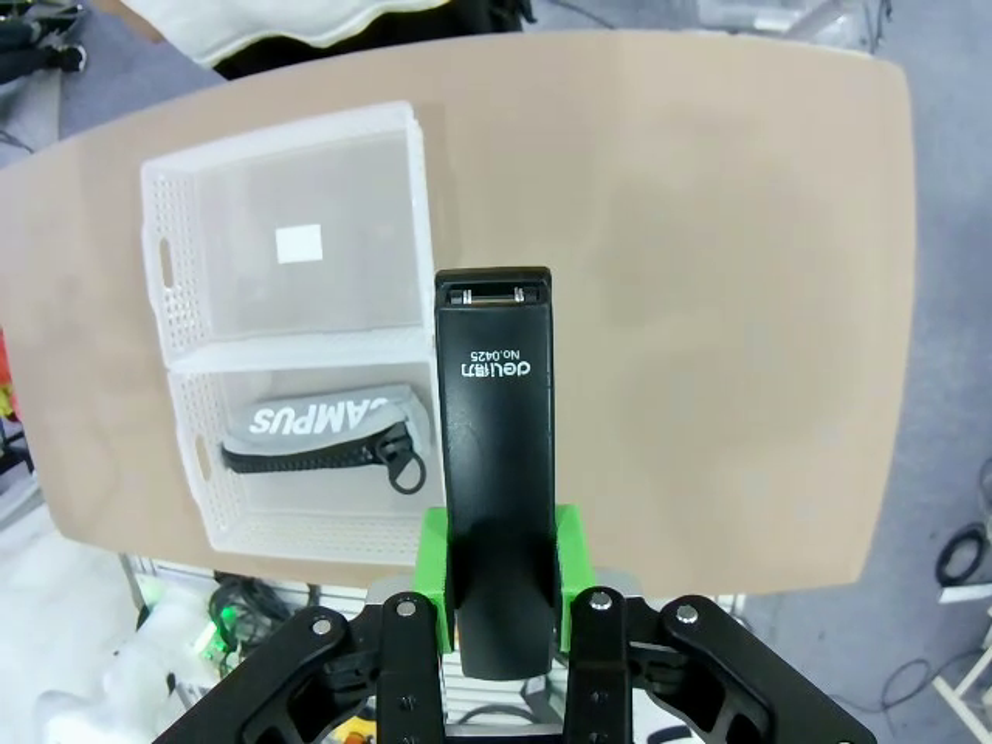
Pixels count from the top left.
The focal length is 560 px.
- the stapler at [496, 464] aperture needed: 2.4 cm
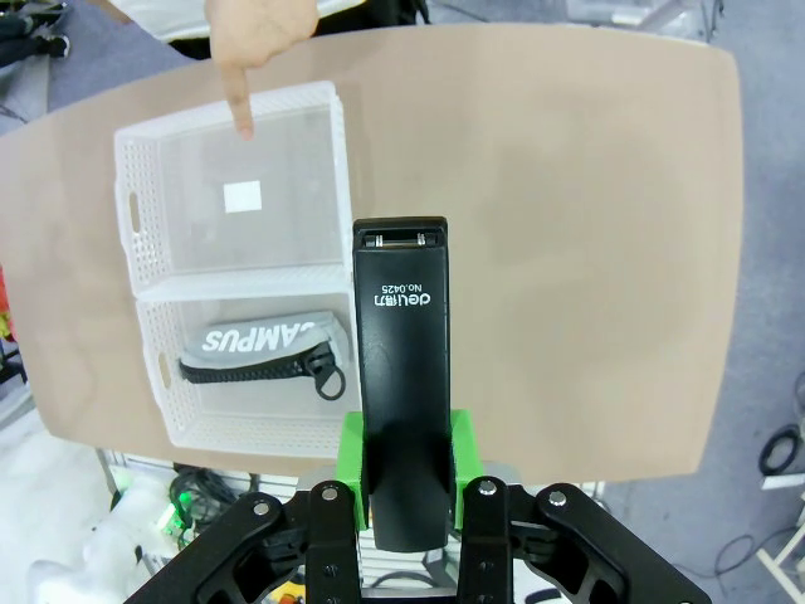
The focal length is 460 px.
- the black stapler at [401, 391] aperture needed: 2.4 cm
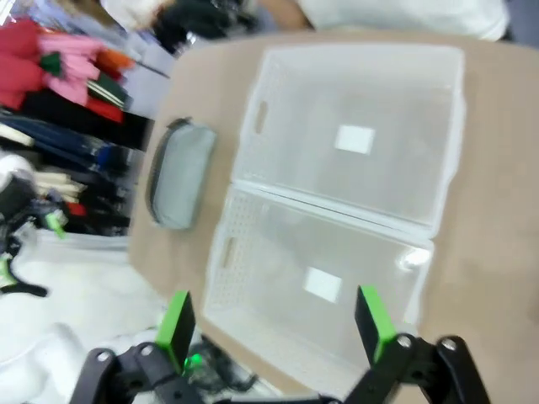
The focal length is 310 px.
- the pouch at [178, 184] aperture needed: 10.7 cm
